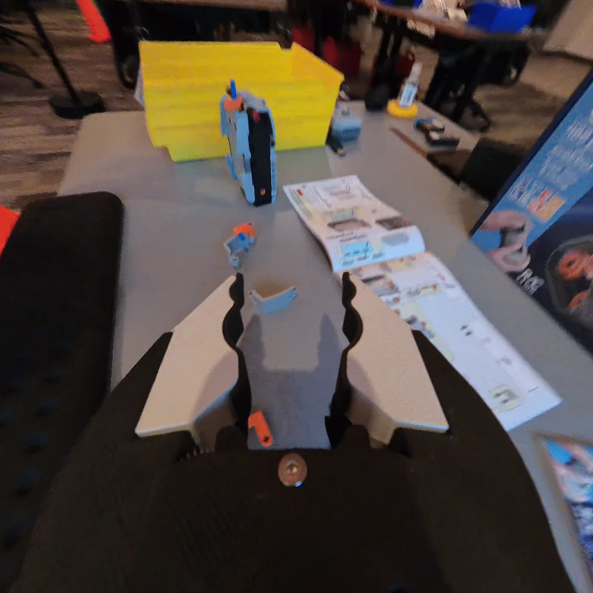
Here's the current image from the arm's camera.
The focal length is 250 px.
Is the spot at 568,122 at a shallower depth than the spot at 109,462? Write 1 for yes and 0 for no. 0
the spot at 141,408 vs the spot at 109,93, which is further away It's the spot at 109,93.
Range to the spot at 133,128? Roughly 45.4 cm from the viewpoint.
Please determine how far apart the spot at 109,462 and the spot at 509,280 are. About 37.5 cm.
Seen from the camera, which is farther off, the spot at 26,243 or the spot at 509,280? The spot at 509,280, it's more distant.
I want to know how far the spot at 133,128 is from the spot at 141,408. 57.5 cm or so.
